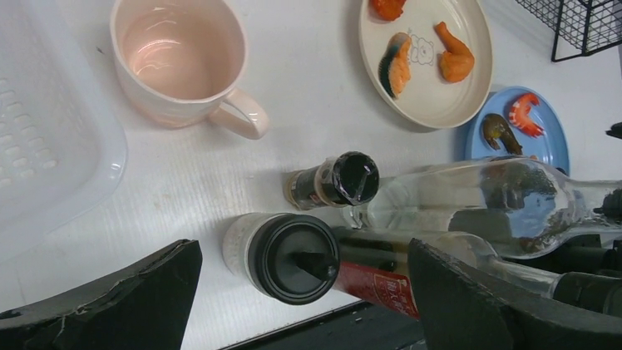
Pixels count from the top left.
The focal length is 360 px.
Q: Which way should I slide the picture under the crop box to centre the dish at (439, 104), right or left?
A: left
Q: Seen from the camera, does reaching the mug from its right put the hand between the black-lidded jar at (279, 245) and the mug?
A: yes
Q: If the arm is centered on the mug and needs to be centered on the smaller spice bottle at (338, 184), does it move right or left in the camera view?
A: right
